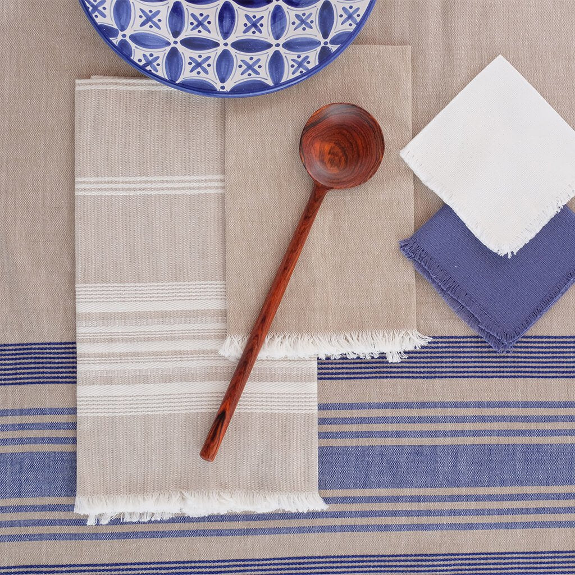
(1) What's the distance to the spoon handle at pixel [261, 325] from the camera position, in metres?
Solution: 0.622 metres
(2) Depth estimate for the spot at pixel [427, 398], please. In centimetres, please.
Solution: 66.8 centimetres
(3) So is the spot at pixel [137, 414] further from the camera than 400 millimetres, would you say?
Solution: yes
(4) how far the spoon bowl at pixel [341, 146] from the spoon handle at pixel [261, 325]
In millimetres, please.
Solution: 172 millimetres
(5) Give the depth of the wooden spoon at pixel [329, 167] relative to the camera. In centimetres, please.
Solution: 63.3 centimetres
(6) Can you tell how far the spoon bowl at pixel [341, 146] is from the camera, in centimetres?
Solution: 63.3 centimetres
